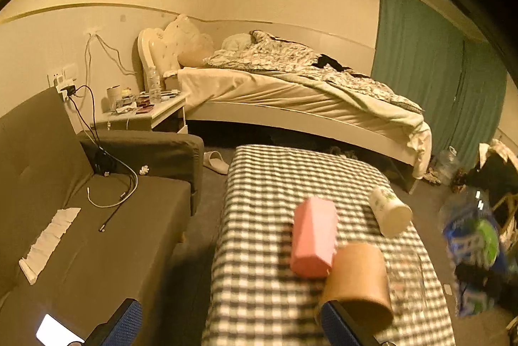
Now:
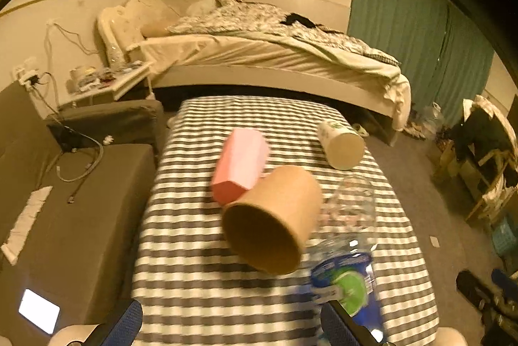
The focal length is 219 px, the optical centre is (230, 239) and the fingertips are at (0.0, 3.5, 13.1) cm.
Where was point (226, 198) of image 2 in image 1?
[310, 272]
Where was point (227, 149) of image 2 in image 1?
[306, 221]
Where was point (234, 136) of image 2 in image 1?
[311, 207]
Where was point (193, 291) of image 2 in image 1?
out of view
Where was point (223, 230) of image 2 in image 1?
[302, 302]
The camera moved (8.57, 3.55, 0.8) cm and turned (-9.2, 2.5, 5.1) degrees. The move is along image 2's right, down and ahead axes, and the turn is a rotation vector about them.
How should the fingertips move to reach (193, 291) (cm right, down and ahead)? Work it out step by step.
Same point in image 1: out of view, so can't triangulate
Depth ≈ 21.6 cm
Right of the camera ≈ -3.8 cm
Down from the camera ≈ 5.3 cm
Offset = (right, down, depth) - fingertips = (-3.8, 5.3, 21.6) - (0.0, 3.5, 13.1) = (-3.8, 1.8, 8.5) cm
Between the fingers? no
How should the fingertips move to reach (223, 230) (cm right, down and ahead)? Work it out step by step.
Same point in image 1: (302, 302)
Lens distortion: too large to triangulate
Depth ≈ 21.1 cm
Right of the camera = (x - centre x) · depth / focal length = (223 - 230) · 21.1 / 219 = -0.7 cm
Down from the camera = (y - centre y) · depth / focal length = (230 - 239) · 21.1 / 219 = -0.9 cm
Offset = (right, down, depth) - fingertips = (-0.7, -0.9, 21.1) - (0.0, 3.5, 13.1) = (-0.7, -4.4, 8.0) cm
Between the fingers? no
